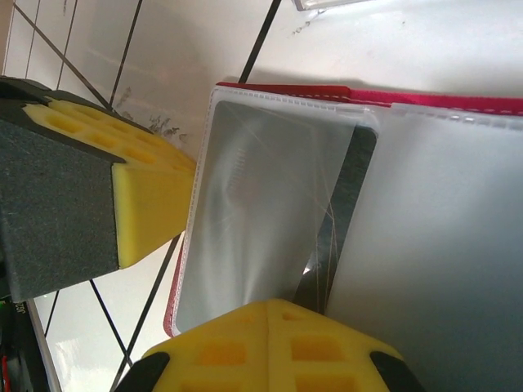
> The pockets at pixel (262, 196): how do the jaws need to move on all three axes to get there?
0.2 centimetres left, 2.8 centimetres up, 2.3 centimetres forward.
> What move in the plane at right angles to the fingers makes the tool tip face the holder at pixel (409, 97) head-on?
3.4 centimetres right, 6.0 centimetres up.
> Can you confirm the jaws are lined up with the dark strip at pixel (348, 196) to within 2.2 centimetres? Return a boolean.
False
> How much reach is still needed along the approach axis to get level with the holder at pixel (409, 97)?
1.4 centimetres.
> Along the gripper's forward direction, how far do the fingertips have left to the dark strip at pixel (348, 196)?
0.9 centimetres.
